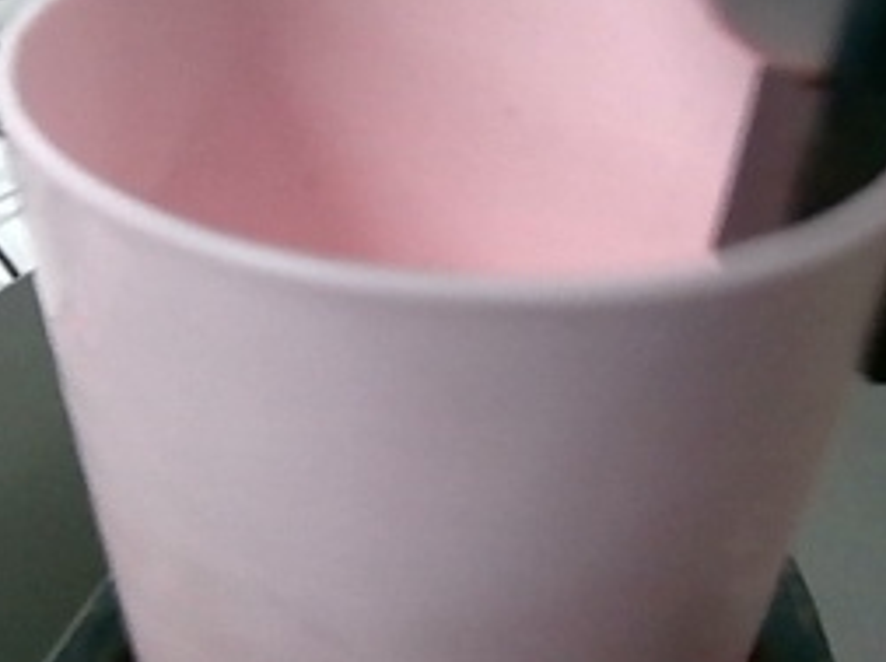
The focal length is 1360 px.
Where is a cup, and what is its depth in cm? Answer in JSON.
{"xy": [446, 425], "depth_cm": 8.0}
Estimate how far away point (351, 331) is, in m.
0.077
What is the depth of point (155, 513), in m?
0.094
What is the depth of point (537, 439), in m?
0.081
